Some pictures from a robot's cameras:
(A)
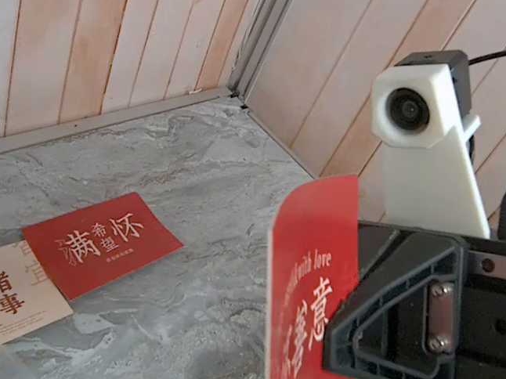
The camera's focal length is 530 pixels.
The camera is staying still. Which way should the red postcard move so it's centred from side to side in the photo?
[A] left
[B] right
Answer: B
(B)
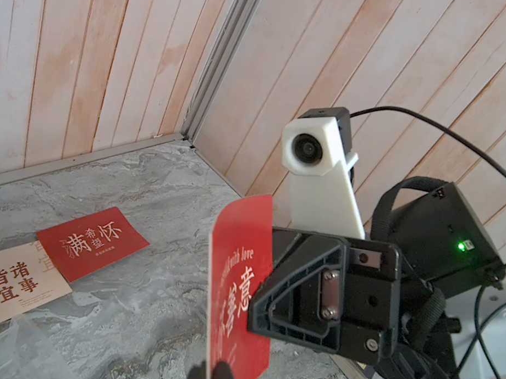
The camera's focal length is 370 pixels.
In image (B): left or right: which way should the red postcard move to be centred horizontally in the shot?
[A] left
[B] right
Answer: B
